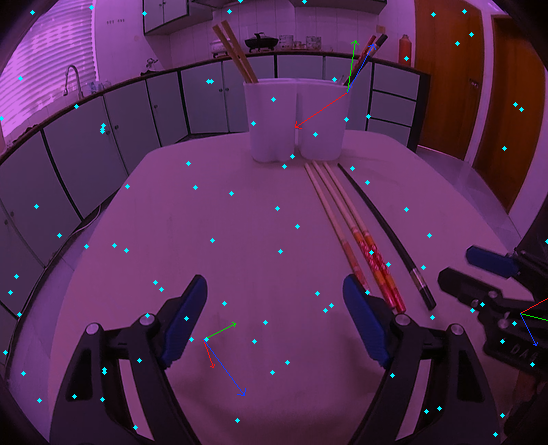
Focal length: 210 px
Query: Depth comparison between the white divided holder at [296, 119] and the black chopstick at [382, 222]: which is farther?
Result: I'd go with the white divided holder.
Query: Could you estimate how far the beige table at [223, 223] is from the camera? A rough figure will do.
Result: Depth: 21 cm.
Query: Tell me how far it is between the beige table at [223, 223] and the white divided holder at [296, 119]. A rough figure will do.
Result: Around 18 cm, point to point.
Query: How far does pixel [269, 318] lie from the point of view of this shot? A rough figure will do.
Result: Somewhere near 14 cm.
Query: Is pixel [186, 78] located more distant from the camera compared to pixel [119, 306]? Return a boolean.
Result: true
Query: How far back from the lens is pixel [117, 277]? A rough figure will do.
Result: 16 cm from the camera.
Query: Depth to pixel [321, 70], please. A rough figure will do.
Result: I'd estimate 123 cm.
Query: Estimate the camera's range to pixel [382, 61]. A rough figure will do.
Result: It's about 103 cm away.
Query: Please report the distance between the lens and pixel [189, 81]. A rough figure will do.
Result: Maybe 151 cm.
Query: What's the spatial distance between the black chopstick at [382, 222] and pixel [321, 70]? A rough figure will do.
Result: Roughly 156 cm in a straight line.
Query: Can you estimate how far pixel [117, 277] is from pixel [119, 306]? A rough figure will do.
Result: Best guess: 4 cm.
